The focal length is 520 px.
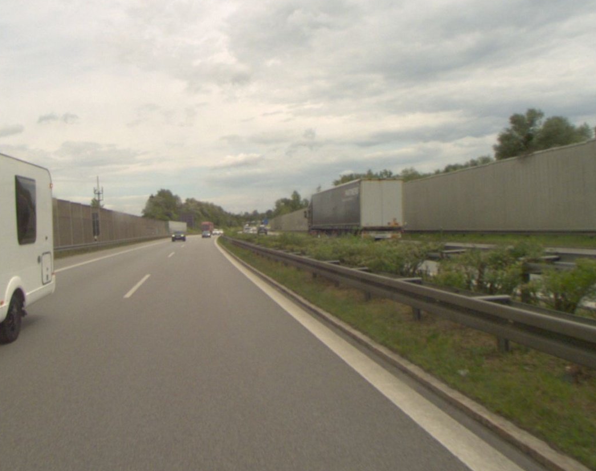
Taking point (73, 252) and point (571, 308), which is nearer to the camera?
point (571, 308)

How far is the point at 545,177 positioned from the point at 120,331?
85.0ft

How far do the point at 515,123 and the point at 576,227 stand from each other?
5899 centimetres

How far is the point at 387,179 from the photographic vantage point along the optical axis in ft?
100

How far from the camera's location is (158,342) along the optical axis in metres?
7.28

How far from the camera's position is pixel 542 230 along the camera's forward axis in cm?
2958

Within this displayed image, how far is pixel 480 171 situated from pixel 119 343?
3098cm

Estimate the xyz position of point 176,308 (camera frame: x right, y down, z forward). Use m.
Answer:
(-2.59, 1.52, 10.47)

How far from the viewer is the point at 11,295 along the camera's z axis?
6984 millimetres

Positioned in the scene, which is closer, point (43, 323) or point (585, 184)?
point (43, 323)

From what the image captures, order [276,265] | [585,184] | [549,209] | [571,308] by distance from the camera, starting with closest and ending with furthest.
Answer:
[571,308] < [276,265] < [585,184] < [549,209]

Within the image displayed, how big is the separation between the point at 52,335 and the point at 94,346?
120cm

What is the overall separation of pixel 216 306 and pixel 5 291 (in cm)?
514

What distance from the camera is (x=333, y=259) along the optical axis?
1266cm

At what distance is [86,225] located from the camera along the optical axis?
149ft

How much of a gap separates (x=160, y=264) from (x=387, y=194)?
13.8 meters

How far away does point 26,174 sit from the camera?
23.4 ft

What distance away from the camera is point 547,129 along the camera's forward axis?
79.5m

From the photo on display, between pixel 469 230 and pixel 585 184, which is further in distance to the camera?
pixel 469 230

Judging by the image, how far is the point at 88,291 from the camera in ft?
43.6

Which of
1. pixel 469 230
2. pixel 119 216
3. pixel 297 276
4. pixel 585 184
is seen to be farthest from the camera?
pixel 119 216

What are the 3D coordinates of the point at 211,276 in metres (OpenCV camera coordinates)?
(-3.08, 1.39, 17.28)

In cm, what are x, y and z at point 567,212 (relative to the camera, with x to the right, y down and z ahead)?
(1203, -106, 2767)
